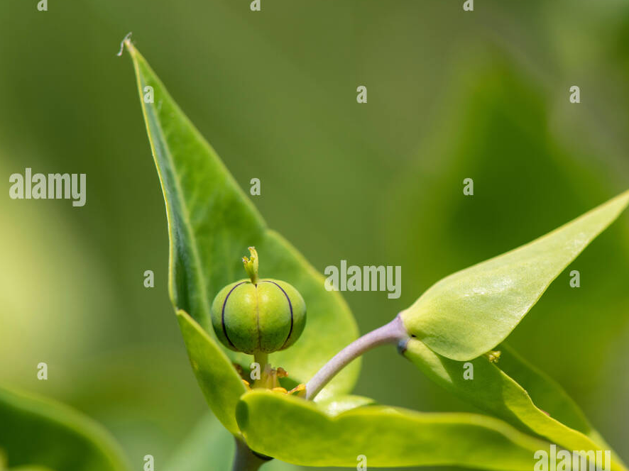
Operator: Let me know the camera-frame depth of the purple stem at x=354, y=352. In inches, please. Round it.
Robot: 5
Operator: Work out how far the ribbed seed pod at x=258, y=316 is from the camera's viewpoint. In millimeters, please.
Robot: 133
